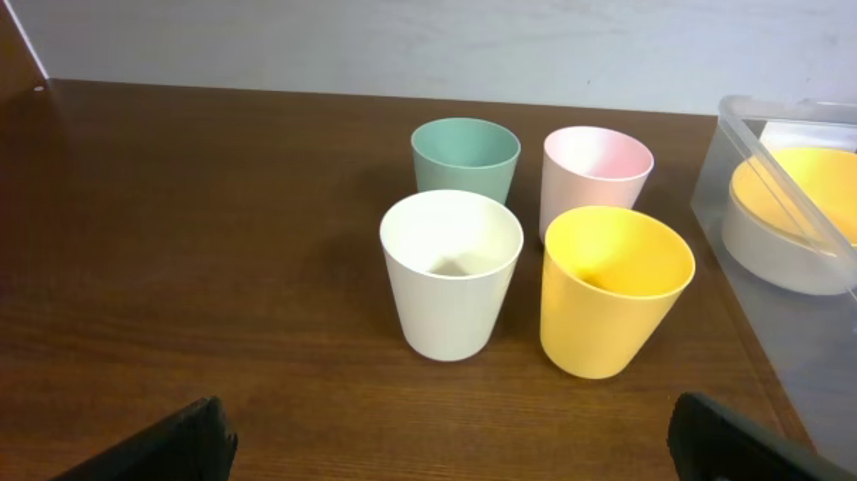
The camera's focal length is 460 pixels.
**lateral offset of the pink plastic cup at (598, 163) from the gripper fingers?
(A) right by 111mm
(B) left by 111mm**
(A) right by 111mm

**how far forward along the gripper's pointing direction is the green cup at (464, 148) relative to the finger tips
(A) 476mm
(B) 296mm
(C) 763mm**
(B) 296mm

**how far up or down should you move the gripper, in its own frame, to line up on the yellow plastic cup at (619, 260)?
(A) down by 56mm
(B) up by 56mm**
(A) down by 56mm

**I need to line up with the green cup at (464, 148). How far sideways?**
Right by 7mm

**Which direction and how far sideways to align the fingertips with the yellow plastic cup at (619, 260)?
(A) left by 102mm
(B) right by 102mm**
(B) right by 102mm

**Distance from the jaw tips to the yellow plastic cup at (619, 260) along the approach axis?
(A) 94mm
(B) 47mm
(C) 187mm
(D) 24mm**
(C) 187mm

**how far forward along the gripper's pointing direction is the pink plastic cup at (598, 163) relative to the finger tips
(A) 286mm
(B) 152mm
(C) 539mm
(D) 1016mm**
(A) 286mm

